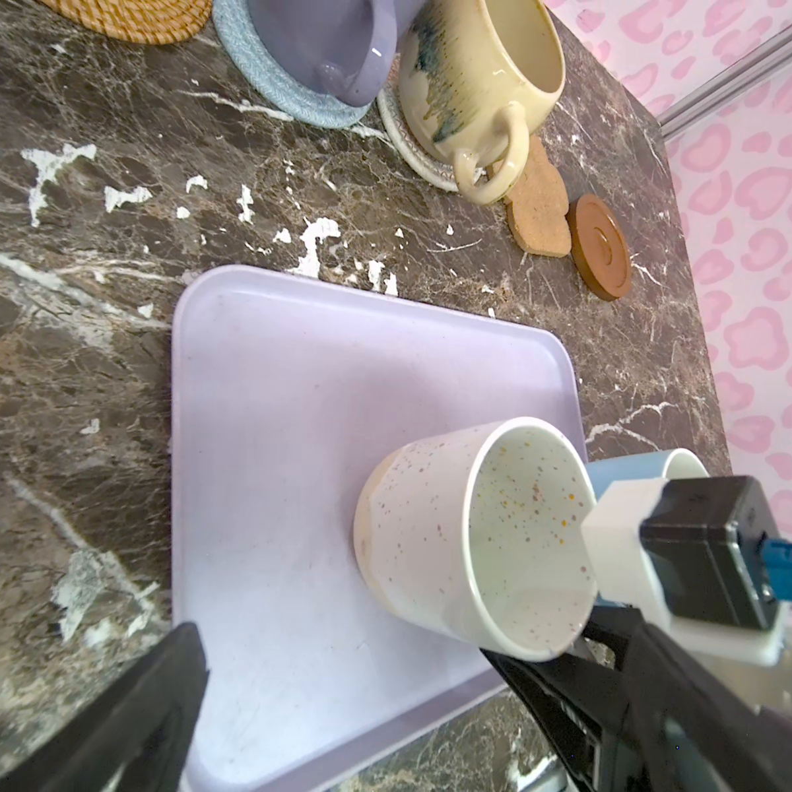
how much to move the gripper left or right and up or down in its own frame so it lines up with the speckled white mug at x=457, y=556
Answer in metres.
0.020 right, 0.050 down

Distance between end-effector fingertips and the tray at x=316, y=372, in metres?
0.166

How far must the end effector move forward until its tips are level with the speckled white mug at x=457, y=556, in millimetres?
75

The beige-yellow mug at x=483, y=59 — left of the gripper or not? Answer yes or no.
no

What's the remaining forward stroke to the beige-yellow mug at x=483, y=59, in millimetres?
246

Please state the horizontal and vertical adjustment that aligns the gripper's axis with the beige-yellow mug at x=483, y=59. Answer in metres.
0.045 right, 0.135 up

